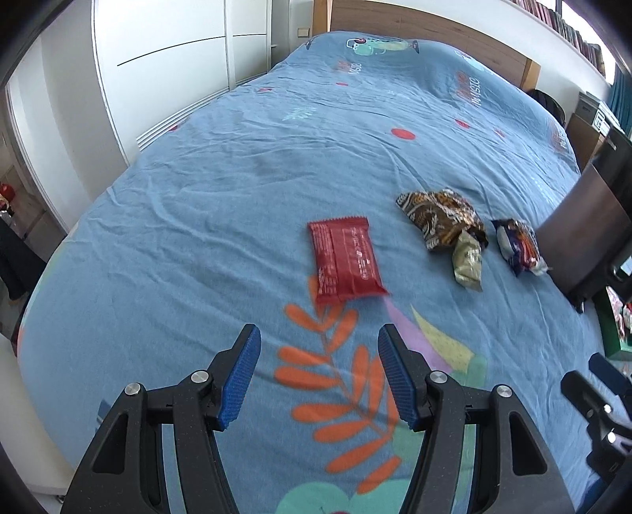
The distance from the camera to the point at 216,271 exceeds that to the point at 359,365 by 1.5 inches.
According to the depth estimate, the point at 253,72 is 43.0 inches from the camera.
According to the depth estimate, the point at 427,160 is 12.3 inches from the camera.
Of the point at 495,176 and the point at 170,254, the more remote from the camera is the point at 495,176.
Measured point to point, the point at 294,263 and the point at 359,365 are 3.8 inches apart.
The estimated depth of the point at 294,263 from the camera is 7.9 inches.
